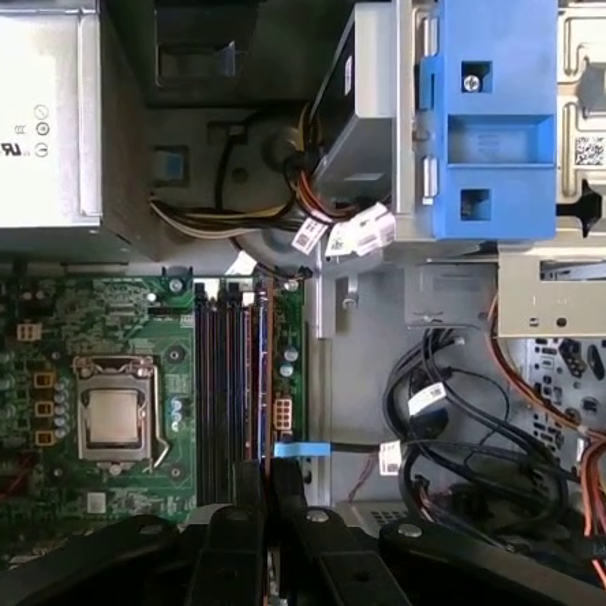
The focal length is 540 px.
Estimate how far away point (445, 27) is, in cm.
18.1
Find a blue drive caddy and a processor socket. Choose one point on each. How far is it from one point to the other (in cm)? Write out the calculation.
Blue drive caddy: pixel (489, 124), depth ~ 18.7 cm
Processor socket: pixel (115, 416), depth ~ 33.7 cm
Gap in the image plane ~ 20.4 cm
Depth gap = 33.7 - 18.7 = 15.0 cm
Total distance = sqrt(gap in the image plane**2 + depth gap**2) = sqrt(20.4**2 + 15.0**2) = 25.3 cm
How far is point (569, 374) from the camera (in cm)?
31.1
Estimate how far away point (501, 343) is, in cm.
30.0
